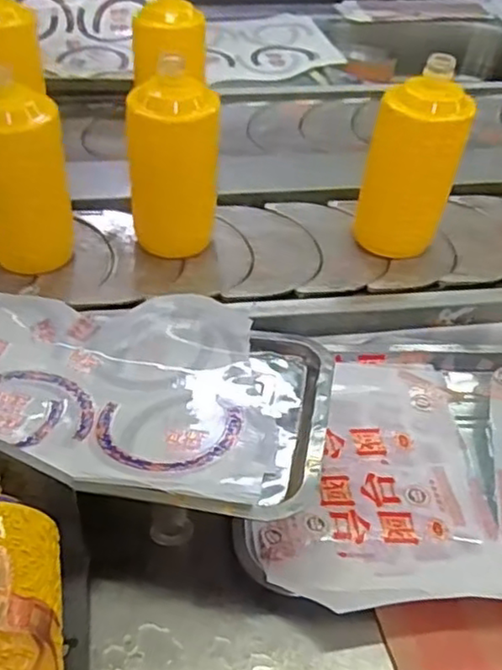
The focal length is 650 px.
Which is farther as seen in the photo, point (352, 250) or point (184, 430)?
point (352, 250)

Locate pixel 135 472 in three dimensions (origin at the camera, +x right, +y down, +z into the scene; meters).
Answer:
(-0.082, 0.099, 0.440)

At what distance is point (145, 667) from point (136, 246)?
45.1 centimetres

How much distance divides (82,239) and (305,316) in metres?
0.27

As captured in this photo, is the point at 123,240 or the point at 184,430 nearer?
the point at 184,430

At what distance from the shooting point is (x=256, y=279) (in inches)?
27.56

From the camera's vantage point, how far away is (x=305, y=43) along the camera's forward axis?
49.12 inches

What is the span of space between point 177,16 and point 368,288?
0.40 m

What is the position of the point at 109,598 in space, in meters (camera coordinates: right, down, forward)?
(-0.099, 0.186, 0.425)

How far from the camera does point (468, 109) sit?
26.28 inches

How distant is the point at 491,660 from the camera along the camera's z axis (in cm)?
40.1

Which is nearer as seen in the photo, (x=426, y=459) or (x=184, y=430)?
(x=184, y=430)

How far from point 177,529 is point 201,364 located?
0.15 m

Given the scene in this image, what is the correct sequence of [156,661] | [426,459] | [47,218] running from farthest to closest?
[47,218], [426,459], [156,661]

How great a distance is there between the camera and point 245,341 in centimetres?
55.9

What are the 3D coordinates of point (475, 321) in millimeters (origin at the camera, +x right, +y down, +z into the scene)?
(225, -7, 689)

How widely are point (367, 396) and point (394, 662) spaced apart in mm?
241

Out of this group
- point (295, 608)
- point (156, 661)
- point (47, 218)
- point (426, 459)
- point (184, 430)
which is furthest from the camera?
point (47, 218)

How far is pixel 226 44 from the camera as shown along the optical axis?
123.9 cm

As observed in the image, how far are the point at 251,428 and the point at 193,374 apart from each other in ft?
0.27

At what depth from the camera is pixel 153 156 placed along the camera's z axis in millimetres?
644

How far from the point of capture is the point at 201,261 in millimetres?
715

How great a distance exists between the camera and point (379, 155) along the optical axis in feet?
2.29
